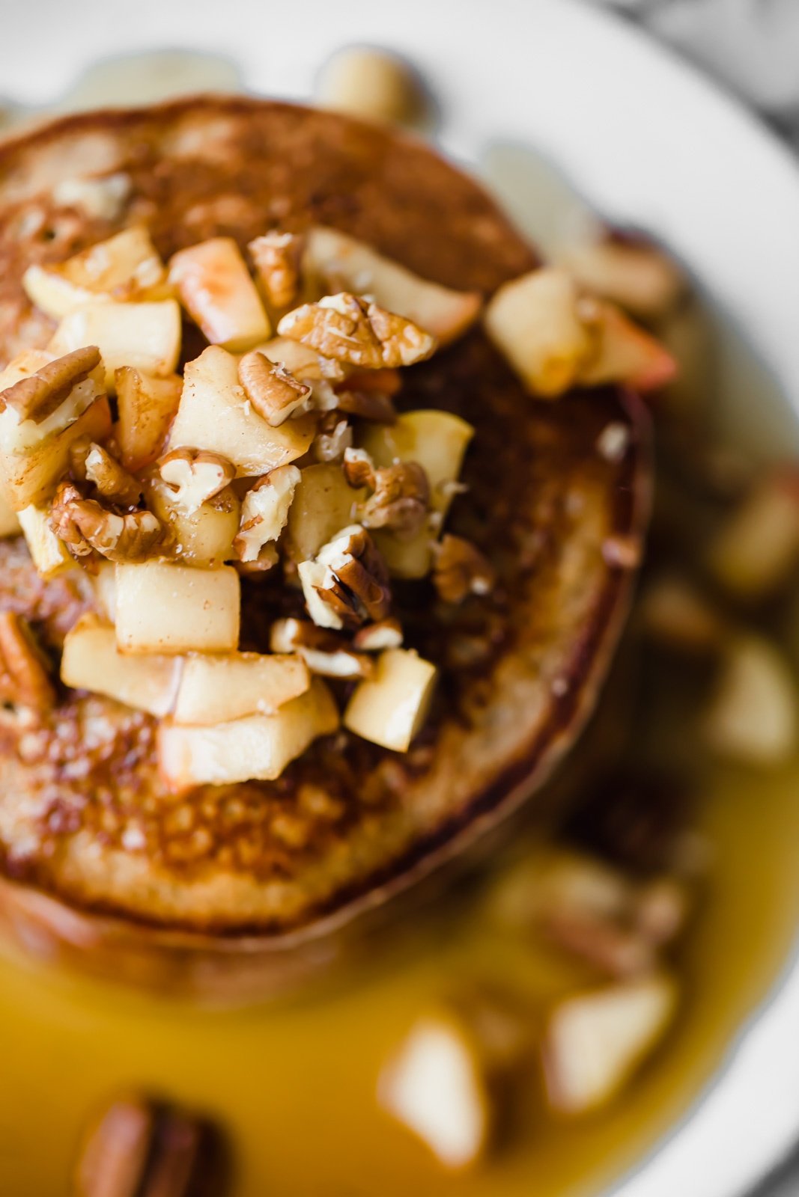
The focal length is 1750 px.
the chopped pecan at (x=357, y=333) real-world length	2 cm.
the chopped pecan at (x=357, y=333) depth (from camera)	23 cm.
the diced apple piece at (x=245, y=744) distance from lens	24 cm.
